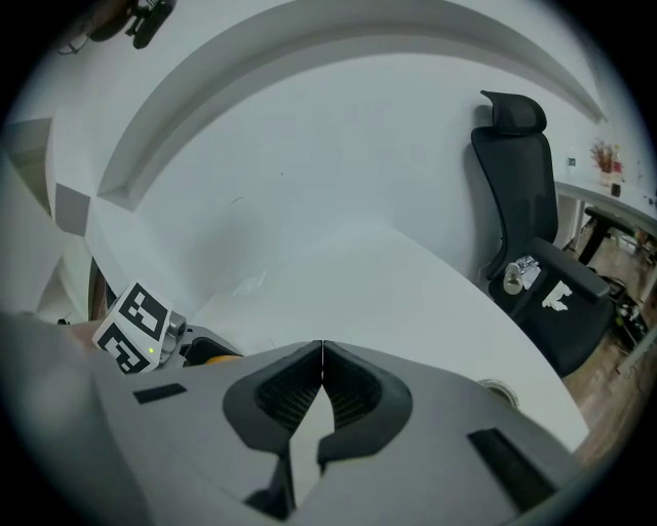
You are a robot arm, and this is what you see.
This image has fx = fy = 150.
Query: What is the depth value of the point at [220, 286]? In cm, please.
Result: Roughly 59.5 cm from the viewpoint.
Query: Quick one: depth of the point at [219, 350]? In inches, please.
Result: Approximately 7.7 in.
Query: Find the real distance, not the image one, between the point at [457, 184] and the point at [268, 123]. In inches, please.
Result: 25.6 in
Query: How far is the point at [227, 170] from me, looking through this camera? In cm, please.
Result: It's roughly 39.8 cm from the lens.
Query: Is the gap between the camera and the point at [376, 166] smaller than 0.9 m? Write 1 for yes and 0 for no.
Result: 1
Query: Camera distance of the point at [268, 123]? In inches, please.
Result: I'd estimate 13.6 in.
